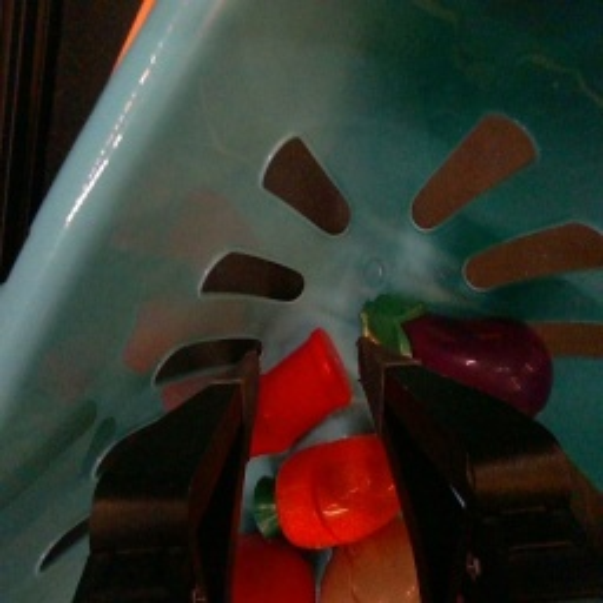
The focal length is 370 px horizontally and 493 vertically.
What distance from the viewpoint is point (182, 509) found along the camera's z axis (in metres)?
0.069

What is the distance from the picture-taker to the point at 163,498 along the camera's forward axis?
70mm

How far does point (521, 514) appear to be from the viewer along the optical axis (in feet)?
0.234

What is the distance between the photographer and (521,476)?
71 millimetres

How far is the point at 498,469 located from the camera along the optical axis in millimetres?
71

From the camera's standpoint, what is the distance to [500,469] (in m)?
0.071

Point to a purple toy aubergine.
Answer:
(484, 368)

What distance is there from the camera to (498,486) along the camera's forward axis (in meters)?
0.071

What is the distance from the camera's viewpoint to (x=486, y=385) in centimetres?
14.3
